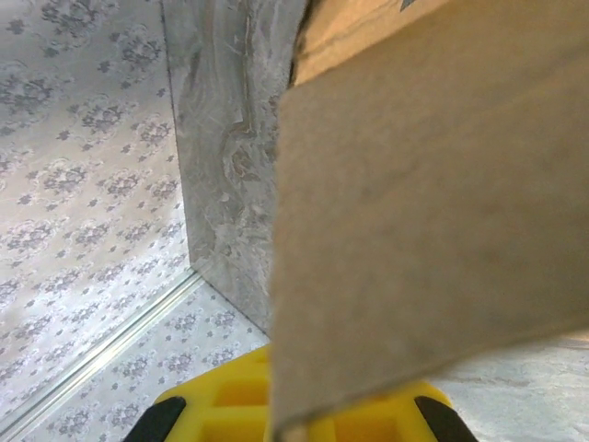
Pixel (213, 117) has a depth from the camera of 446 millimeters.
Measured point to point, pixel (119, 418) and pixel (64, 63) are 620 millimeters apart.
The camera is separated from pixel (64, 63) by 348 millimeters.
The estimated depth of pixel (119, 418) from the camera is 665 millimeters.
The actual distance between pixel (213, 117) and pixel (70, 331) is close to 459 millimeters.
Relative to pixel (518, 394), pixel (70, 331) is further back by 225 millimeters.
In camera coordinates, pixel (86, 70) has a depth of 368 millimeters.
In camera coordinates, pixel (221, 335) has a depth of 792 millimeters.
